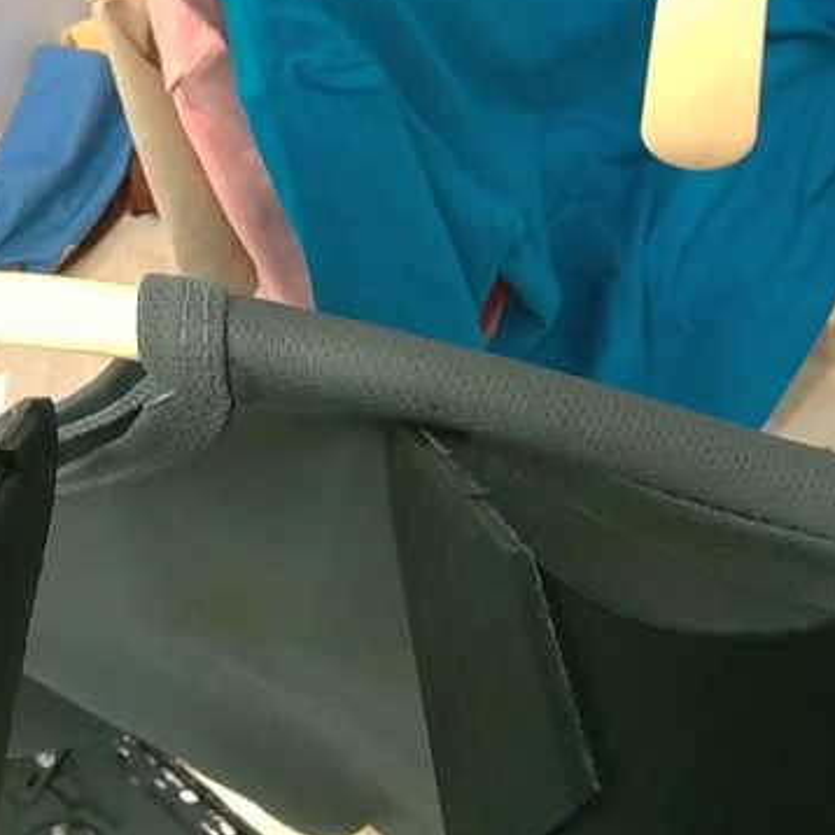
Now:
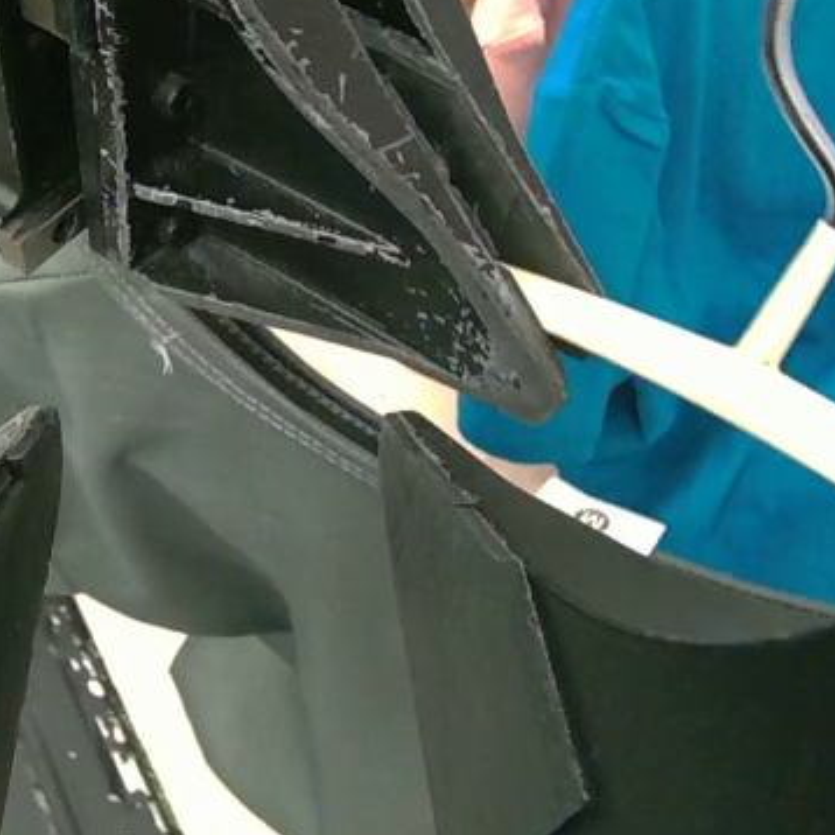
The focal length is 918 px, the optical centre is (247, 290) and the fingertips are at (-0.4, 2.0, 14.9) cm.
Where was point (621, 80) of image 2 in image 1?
[307, 50]
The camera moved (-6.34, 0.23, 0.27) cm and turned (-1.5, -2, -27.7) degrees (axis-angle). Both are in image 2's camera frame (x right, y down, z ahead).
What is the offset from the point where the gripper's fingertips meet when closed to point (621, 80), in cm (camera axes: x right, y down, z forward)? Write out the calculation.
Match in image 1: (307, 50)
Lens distortion: small
Corrected for the turn = (307, 50) rotated by (1.5, 2, 27.7) degrees = (450, 88)
Parallax in x = 450 - 621 = -171 px
Pixels from centre = 450 - 247 = 203 px
Depth = (focal length * move right - pixels from centre * move ahead) / parallax = (918 * (-6.34) - 203 * 0.27) / (-171) = (-5820.12 - 54.81) / (-171) = -5874.93 / (-171) = 34.4 cm
Right of the camera = (x - centre x) * depth / focal length = (621 - 247) * 34.4 / 918 = 14.0 cm
Down from the camera = (y - centre y) * depth / focal length = (80 - 290) * 34.4 / 918 = -7.9 cm
Offset = (right, down, depth) - fingertips = (14.0, -7.9, 34.4) - (-0.4, 2.0, 14.9) = (14.4, -9.9, 19.5) cm
Would closing now pinch that exact spot? no
